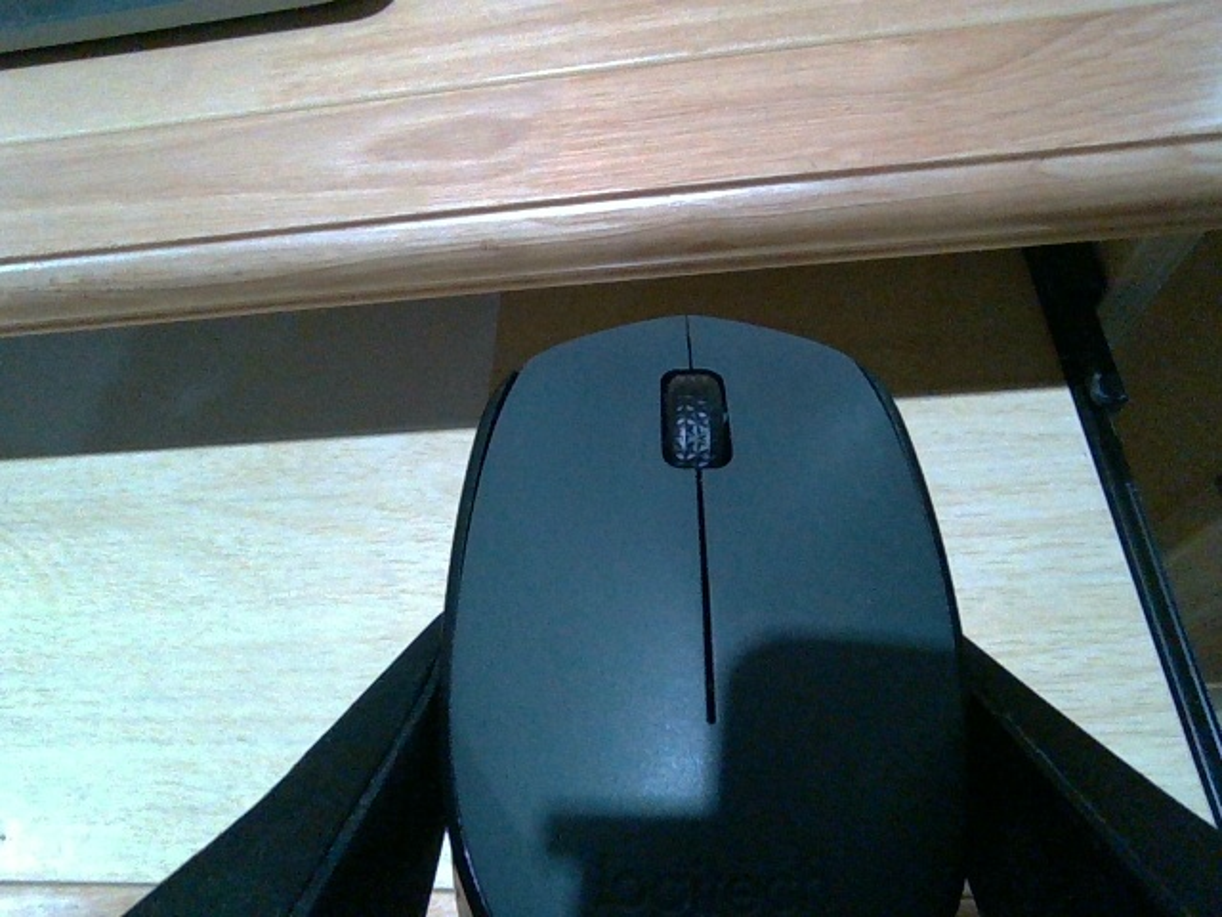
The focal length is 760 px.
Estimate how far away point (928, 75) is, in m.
0.15
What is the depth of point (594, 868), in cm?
7.0
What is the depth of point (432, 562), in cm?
20.7
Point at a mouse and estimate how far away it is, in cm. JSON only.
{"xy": [701, 707], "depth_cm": 7.5}
